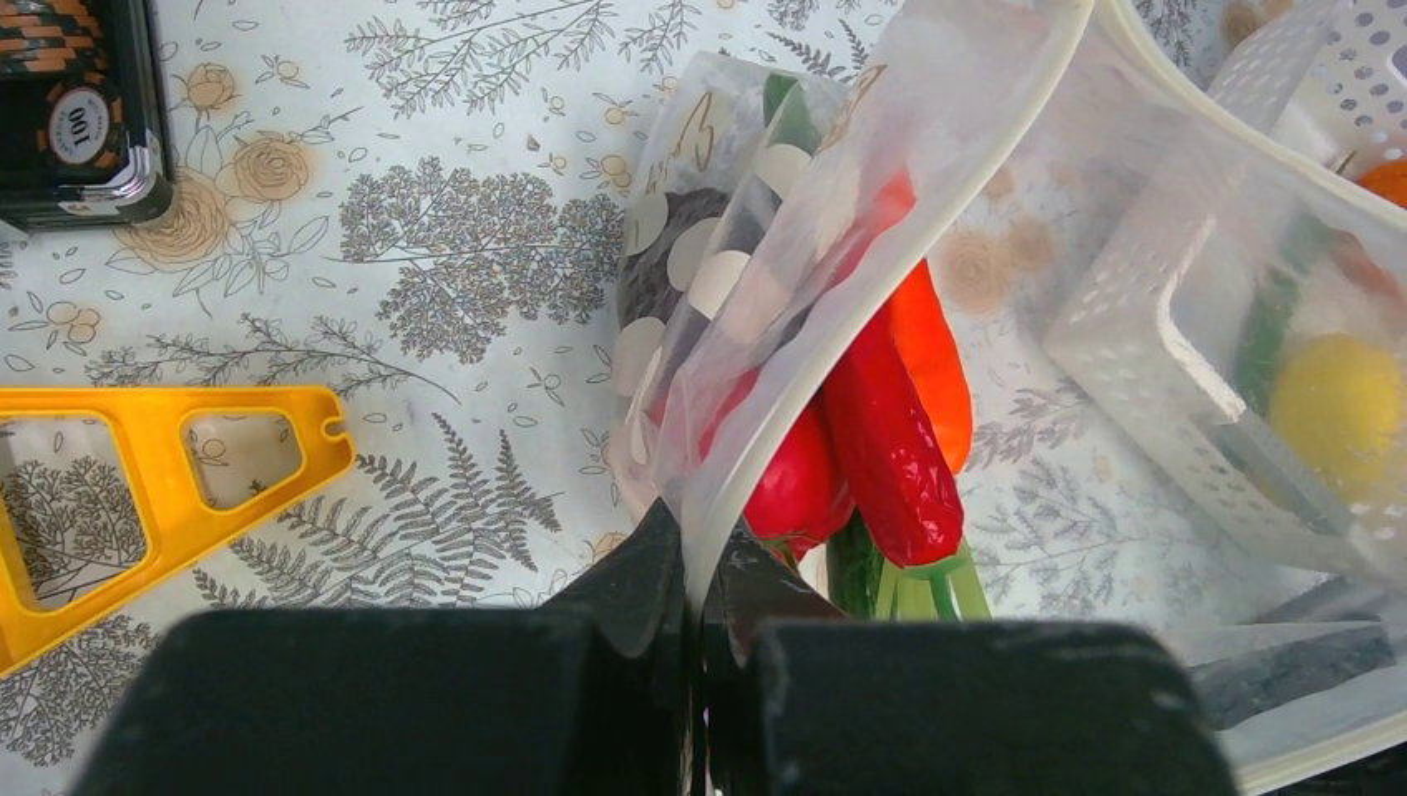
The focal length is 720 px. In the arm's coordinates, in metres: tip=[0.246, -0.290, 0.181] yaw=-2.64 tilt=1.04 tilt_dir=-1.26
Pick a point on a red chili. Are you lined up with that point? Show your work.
Red chili: at (896, 471)
Going straight down, the gripper lands at: (585, 500)
Error right in the image ≈ 0.065 m
Error up in the image ≈ 0.006 m
Image right, in the arm's axes = (cos(yaw), sin(yaw)) = (cos(-2.64), sin(-2.64)) = (-0.877, -0.481)
Image up, in the arm's axes = (-sin(yaw), cos(yaw)) = (0.481, -0.877)
Move = error right · image right + error up · image up = 0.065 · (-0.877, -0.481) + 0.006 · (0.481, -0.877) = (-0.054, -0.037) m
Goal = tip + move = (0.246, -0.290) + (-0.054, -0.037) = (0.192, -0.327) m
Length of the move = √((-0.054)² + (-0.037)²) = 0.065 m
Lined up (within 0.02 m)? 0.065 ≥ 0.02, so no
